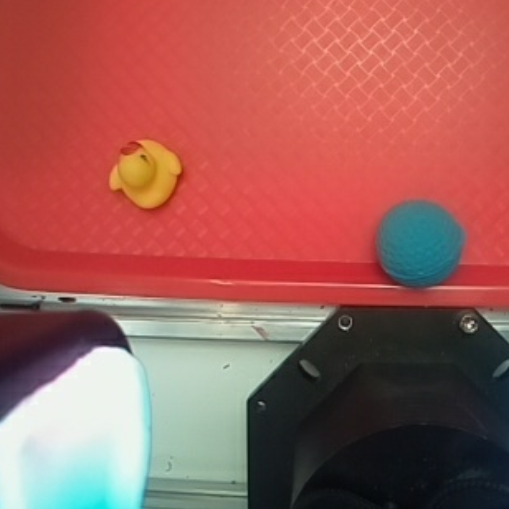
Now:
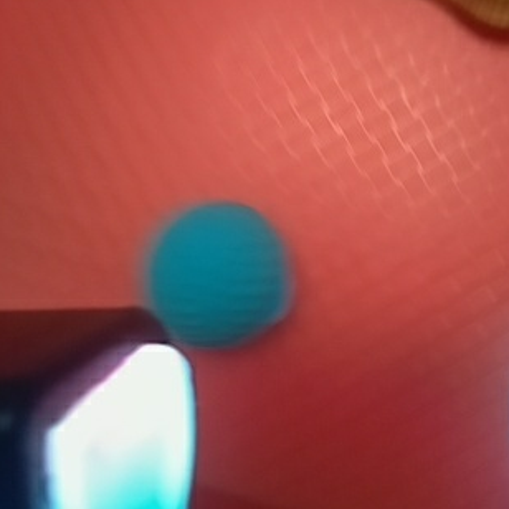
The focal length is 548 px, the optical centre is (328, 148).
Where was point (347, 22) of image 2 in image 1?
out of view
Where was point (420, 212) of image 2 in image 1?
[477, 68]
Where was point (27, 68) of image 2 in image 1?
[206, 38]
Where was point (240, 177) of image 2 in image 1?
[362, 73]
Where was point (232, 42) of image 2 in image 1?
out of view
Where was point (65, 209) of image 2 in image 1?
[257, 119]
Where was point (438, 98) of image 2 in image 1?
out of view
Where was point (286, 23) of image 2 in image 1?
out of view
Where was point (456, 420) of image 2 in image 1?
out of view
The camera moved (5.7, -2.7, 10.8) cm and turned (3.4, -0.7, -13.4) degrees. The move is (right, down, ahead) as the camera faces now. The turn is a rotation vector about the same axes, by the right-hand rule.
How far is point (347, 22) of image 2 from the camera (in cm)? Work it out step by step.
Match in image 1: out of view, so can't triangulate
Estimated depth ≈ 18.9 cm
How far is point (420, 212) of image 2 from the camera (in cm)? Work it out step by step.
Match in image 1: (477, 68)
Lens distortion: small
Corrected for the turn = (477, 68) rotated by (-3.4, 0.7, 13.4) degrees = (494, 138)
Shift in x = 494 − 420 = 74 px
Pixels from centre = 494 − 328 = 166 px
Depth = (focal length × move right − pixels from centre × move ahead) / shift = (548 × 5.7 − 166 × 10.8) / 74 = (3123.6 − 1792.8) / 74 = 1330.8 / 74 = 18.0 cm
